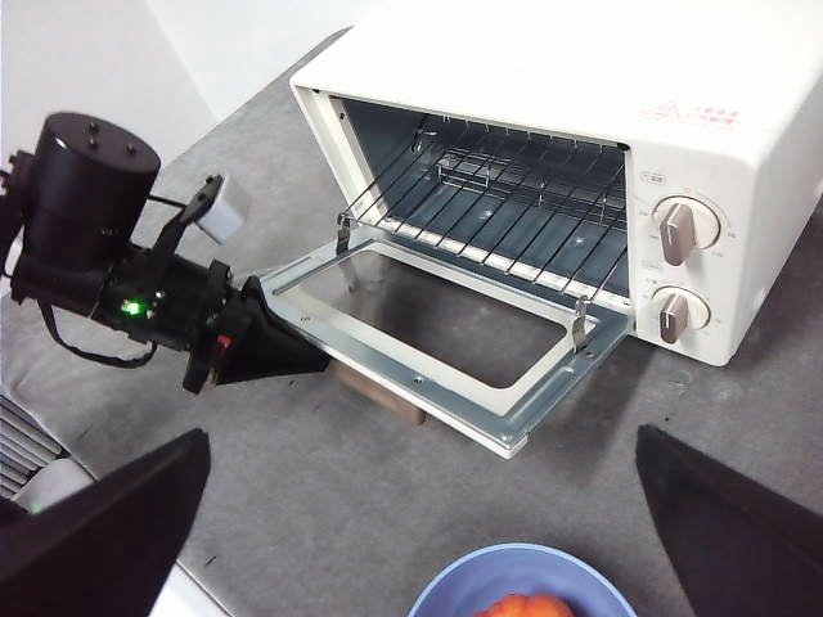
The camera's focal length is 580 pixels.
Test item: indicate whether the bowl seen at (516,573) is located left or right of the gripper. Right.
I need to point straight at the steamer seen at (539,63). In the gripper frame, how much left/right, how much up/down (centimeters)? Right: 7.5 centimeters, up: 8.3 centimeters.
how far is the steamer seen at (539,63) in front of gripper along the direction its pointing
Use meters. 0.302 meters.
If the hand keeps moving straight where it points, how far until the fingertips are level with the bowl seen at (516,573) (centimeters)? 15.8 centimeters.
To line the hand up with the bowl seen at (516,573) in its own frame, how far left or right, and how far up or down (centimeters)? Right: 5.5 centimeters, down: 19.8 centimeters.
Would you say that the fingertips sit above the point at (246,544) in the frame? Yes.
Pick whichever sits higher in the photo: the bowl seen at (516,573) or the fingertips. The fingertips.
